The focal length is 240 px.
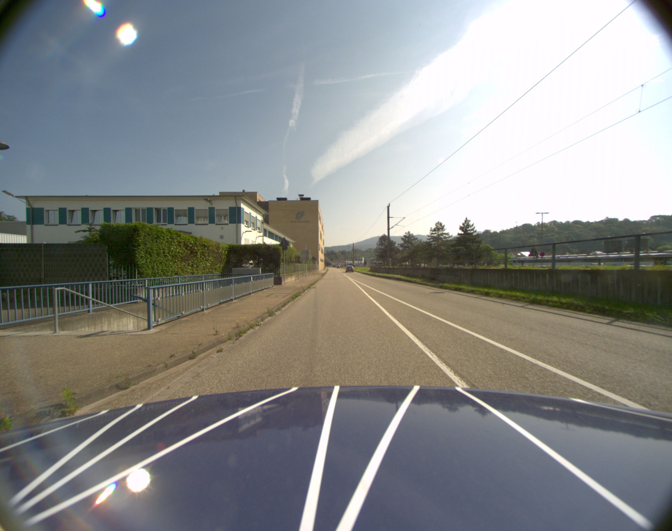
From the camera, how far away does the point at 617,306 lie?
21.8ft

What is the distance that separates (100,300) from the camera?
787cm

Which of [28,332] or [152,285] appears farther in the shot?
[152,285]

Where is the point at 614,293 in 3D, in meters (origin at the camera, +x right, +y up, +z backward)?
(8.12, -0.75, -6.91)

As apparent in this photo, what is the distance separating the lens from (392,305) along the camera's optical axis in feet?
31.4

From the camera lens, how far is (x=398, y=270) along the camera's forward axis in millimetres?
27618

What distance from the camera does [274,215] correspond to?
2397 inches

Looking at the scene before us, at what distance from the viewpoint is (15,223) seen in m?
32.7

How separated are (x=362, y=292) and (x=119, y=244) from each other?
11.7 meters

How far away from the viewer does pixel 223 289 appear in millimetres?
9198

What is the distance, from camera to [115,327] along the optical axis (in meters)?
8.14

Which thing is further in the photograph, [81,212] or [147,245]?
[81,212]

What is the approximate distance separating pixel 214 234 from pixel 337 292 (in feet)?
50.3

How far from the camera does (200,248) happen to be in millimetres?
14252

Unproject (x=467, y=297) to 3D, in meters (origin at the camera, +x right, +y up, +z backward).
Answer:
(6.17, -1.37, -11.22)

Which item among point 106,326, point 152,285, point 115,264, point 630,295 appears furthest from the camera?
point 152,285

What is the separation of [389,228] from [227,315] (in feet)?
97.7

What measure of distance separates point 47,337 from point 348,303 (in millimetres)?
9256

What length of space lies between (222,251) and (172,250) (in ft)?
17.6

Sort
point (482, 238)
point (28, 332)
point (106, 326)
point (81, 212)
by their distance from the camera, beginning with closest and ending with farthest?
1. point (28, 332)
2. point (106, 326)
3. point (81, 212)
4. point (482, 238)

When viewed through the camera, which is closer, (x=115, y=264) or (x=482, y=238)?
(x=115, y=264)

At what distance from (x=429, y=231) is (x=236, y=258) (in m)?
51.1

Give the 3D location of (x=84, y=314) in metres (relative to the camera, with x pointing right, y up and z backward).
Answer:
(-7.88, -1.46, -7.35)
